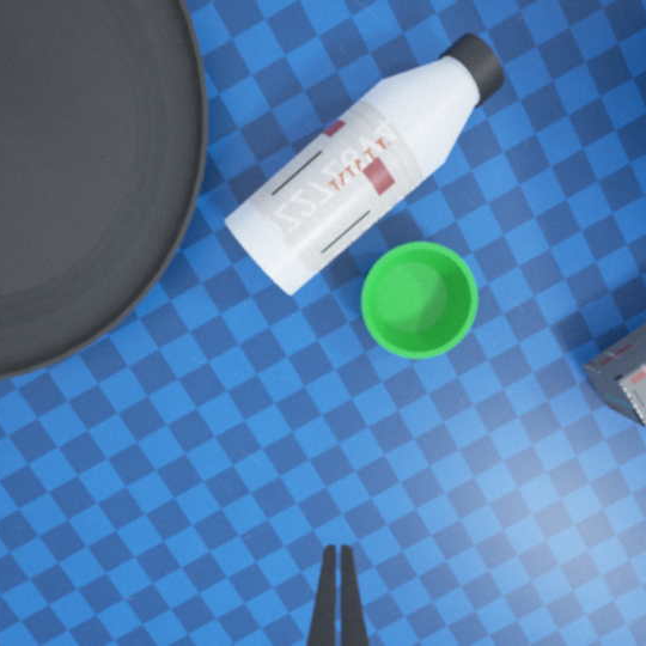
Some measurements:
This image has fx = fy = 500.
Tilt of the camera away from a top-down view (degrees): 9°
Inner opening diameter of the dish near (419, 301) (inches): 2.0 inches
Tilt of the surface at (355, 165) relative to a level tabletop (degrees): 3°
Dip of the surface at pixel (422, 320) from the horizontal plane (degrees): 0°
